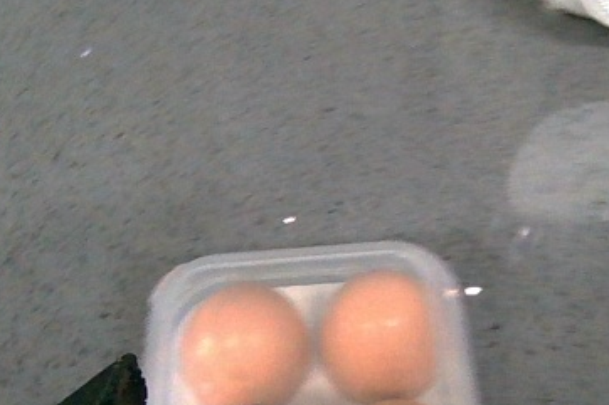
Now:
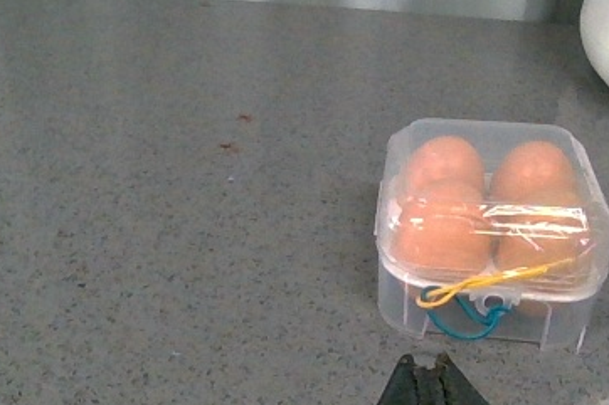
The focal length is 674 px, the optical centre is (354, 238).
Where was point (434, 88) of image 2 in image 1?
[264, 6]
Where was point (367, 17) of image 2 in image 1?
out of view
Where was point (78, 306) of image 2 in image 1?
out of view
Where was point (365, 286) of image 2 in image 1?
out of view
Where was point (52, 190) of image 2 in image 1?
out of view
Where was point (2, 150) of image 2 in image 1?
out of view
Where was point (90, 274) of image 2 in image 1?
out of view
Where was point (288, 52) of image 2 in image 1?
out of view
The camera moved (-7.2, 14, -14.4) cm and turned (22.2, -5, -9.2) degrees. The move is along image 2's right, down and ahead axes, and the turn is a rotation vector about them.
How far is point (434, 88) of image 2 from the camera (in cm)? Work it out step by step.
Same point in image 1: (264, 6)
Lens distortion: small
Corrected for the turn = (264, 6) rotated by (-22.2, 5, 9.2) degrees = (343, 269)
Disparity in y = 269 - 88 = 181 px
Pixels from centre = 269 - 238 = 31 px
Depth = (focal length × move down - pixels from centre × move ahead) / disparity = (674 × 14 - 31 × (-14.4)) / 181 = (9436 - (-446.4)) / 181 = 9882.4 / 181 = 54.6 cm
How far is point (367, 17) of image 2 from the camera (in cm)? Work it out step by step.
Same point in image 1: out of view, so can't triangulate
Depth ≈ 70.4 cm
